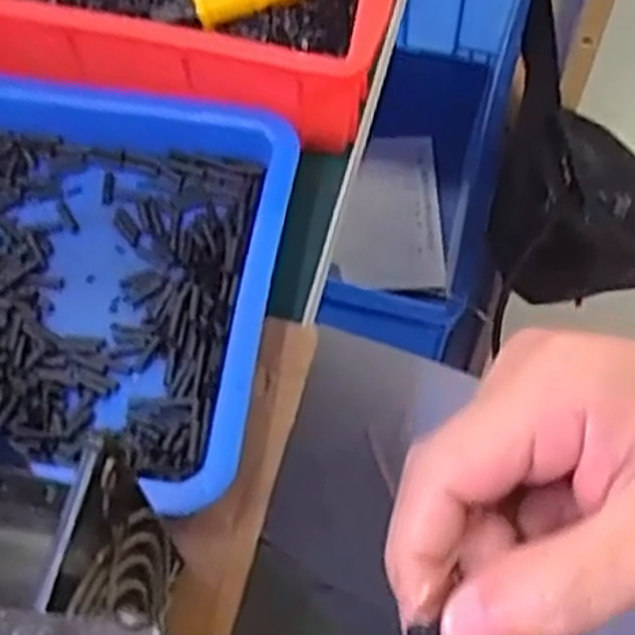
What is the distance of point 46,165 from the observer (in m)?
0.41

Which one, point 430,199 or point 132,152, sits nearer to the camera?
point 132,152

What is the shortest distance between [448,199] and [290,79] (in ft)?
2.97

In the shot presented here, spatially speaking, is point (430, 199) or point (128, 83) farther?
point (430, 199)

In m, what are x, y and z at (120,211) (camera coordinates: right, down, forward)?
(-0.081, -0.043, 0.398)

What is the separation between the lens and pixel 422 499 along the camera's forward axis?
245 millimetres

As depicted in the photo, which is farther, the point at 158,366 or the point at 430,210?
the point at 430,210

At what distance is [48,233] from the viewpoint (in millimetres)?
395

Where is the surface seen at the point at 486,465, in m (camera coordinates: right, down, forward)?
(0.043, 0.038, 0.244)

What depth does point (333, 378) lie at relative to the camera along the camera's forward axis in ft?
1.86

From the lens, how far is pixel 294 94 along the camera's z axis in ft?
1.26

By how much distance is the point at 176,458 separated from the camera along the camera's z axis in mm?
338

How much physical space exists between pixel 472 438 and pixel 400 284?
985 millimetres

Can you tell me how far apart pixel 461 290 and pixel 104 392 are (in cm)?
75.2

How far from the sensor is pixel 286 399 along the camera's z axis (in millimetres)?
367

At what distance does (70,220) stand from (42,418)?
0.09 m

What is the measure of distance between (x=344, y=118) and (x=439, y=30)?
0.94 meters

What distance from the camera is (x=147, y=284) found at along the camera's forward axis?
0.38m

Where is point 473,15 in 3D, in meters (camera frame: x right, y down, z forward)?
(0.203, -0.390, 1.255)

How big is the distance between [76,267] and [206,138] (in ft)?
0.25

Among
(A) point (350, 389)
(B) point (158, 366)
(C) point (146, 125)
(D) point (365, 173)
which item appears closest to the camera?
(B) point (158, 366)

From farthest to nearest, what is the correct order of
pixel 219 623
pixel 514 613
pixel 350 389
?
1. pixel 350 389
2. pixel 219 623
3. pixel 514 613

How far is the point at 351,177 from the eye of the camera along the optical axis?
3.840 ft
